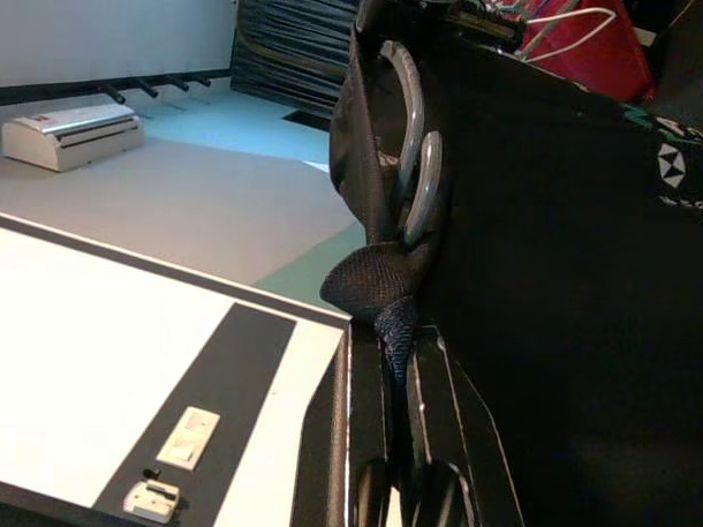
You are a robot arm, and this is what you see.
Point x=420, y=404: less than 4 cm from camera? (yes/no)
no
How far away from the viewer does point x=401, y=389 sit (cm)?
Close to 8.0 cm.
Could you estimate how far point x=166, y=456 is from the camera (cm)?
Maybe 95.3 cm.
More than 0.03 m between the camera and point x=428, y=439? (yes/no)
yes
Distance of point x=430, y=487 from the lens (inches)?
I'd say 2.7 in.
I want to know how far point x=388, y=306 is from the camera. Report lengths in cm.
Looks like 9.0 cm.
